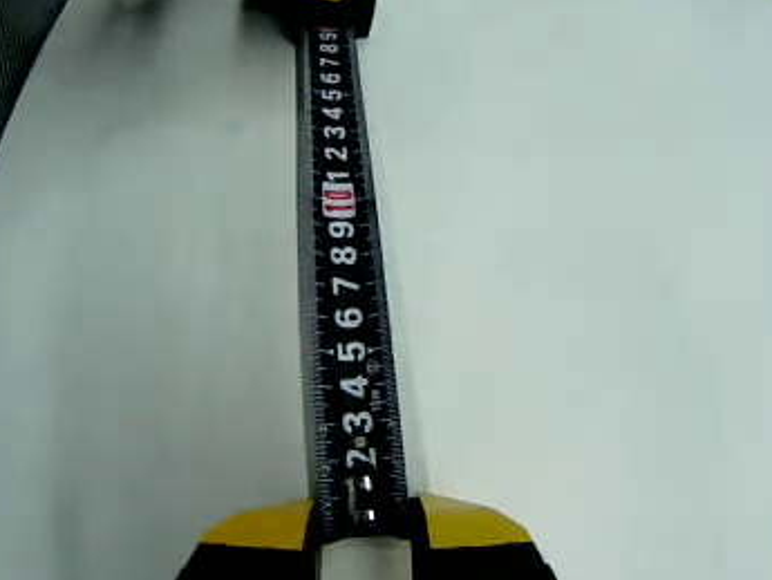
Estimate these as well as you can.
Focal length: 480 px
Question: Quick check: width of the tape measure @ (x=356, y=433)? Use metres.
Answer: 0.024

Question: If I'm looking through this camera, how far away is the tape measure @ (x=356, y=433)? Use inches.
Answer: 4.8

